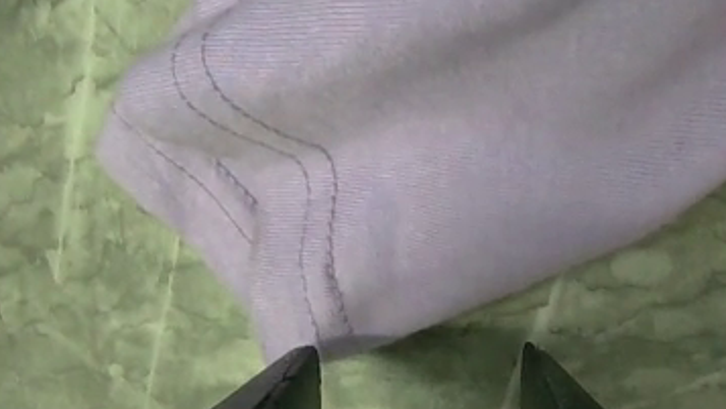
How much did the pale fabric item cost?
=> Can't tell from the photo.
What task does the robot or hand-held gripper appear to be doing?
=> It seems to be handling or folding a piece of clothing on a green surface.
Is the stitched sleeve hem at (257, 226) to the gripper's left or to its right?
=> left
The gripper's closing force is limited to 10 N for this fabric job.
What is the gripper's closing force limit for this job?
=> 10 N
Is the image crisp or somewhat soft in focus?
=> Somewhat soft and slightly blurry.
